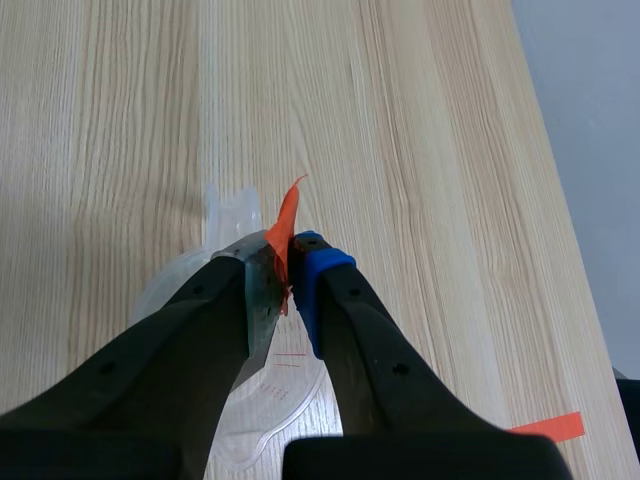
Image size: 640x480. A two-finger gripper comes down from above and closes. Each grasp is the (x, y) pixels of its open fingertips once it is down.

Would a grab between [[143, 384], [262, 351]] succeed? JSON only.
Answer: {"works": false, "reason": "misses"}

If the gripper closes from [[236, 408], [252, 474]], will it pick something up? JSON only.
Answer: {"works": true}

